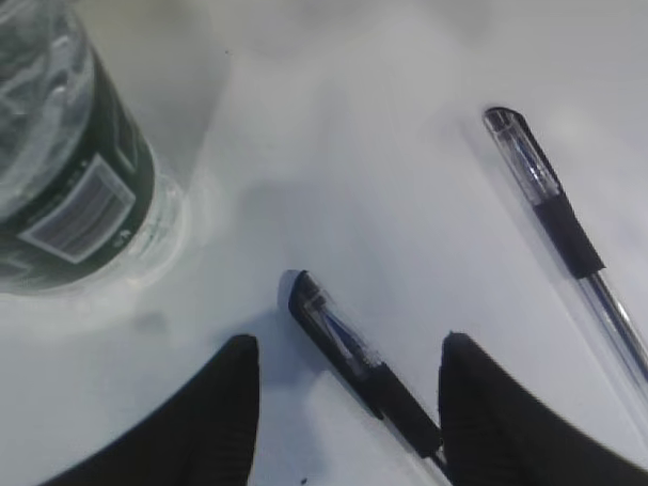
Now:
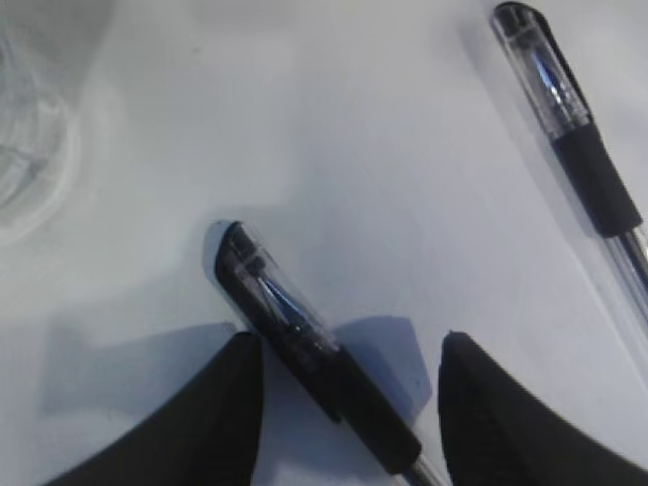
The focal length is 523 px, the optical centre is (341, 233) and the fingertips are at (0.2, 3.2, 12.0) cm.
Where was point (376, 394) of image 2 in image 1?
[410, 397]
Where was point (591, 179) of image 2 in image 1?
[564, 235]
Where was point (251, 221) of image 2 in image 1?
[313, 270]
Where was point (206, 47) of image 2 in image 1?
[278, 142]
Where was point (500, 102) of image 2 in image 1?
[492, 178]
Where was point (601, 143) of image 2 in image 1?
[570, 209]
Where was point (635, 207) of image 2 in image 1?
[597, 255]
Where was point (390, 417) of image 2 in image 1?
[420, 415]
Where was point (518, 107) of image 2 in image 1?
[506, 181]
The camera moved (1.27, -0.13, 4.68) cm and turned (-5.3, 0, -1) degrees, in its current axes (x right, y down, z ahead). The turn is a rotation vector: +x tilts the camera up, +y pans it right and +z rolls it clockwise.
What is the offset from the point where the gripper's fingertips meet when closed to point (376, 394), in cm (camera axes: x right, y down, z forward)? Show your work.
Same point in image 1: (410, 397)
Lens distortion: small
Without the rotation = (410, 397) rotated by (5.3, 0, 1) degrees = (406, 346)
Disparity in y = 346 - 394 = -48 px
Pixels from centre = 346 - 233 = 113 px
Depth = (focal length × move down - pixels from centre × move ahead) / disparity = (523 × (-0.13) - 113 × 4.68) / (-48) = (-67.99 - 528.84) / (-48) = -596.83 / (-48) = 12.4 cm
Right of the camera = (x - centre x) × depth / focal length = (376 - 341) × 12.4 / 523 = 0.8 cm
Down from the camera = (y - centre y) × depth / focal length = (394 - 233) × 12.4 / 523 = 3.8 cm
From the fingertips = (right, down, depth) - fingertips = (0.8, 3.8, 12.4) - (0.2, 3.2, 12.0) = (0.6, 0.6, 0.4) cm
Between the fingers? yes
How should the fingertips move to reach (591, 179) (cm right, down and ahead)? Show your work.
Same point in image 1: (564, 235)
Lens distortion: small
Without the rotation = (564, 235) rotated by (5.3, 0, 1) degrees = (565, 190)
Disparity in x = 565 - 591 = -26 px
Pixels from centre = 565 - 341 = 224 px
Depth = (focal length × move right - pixels from centre × move ahead) / disparity = (523 × 1.27 - 224 × 4.68) / (-26) = (664.21 - 1048.32) / (-26) = -384.11 / (-26) = 14.8 cm
Right of the camera = (x - centre x) × depth / focal length = (591 - 341) × 14.8 / 523 = 7.1 cm
Down from the camera = (y - centre y) × depth / focal length = (179 - 233) × 14.8 / 523 = -1.5 cm
From the fingertips = (right, down, depth) - fingertips = (7.1, -1.5, 14.8) - (0.2, 3.2, 12.0) = (6.9, -4.7, 2.8) cm
Between the fingers? no
